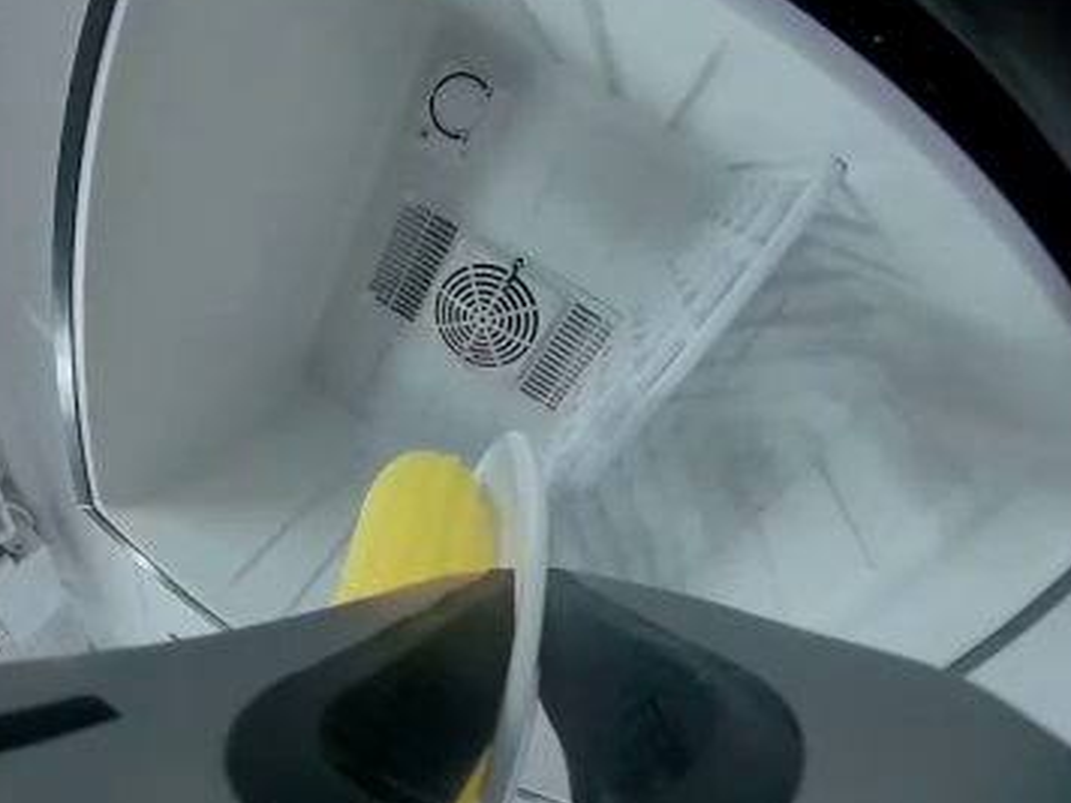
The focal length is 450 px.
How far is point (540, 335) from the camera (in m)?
0.338
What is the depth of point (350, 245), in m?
0.347
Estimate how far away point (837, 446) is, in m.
0.269
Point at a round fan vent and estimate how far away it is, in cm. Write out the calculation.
Location: (485, 308)
Edges: (434, 314), (537, 314)
Size in pixels = 537 - 434 = 103 px
Real size ≈ 8.0 cm
Distance from the camera = focal length · real size / size in pixels = 450 · 8.0 / 103 = 35.0 cm
